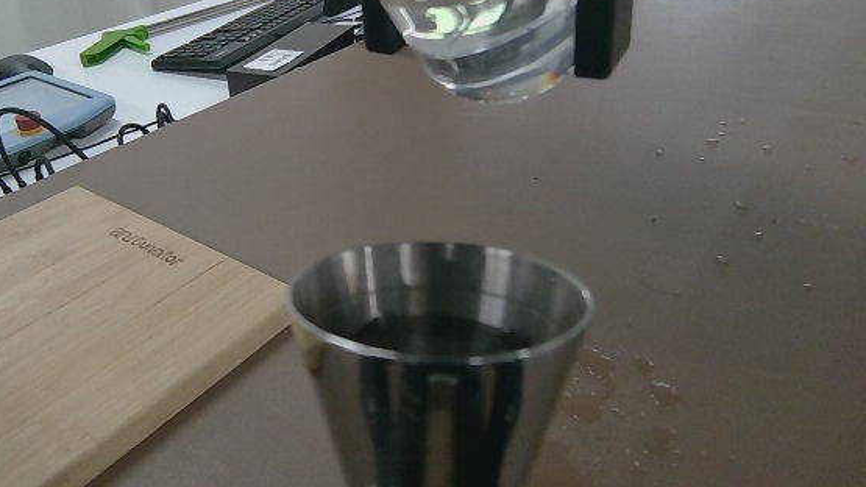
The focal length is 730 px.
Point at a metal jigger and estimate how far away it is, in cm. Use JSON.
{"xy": [479, 345], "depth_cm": 13.0}
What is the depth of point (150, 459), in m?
0.342
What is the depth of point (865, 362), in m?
0.374
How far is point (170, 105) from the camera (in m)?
1.016
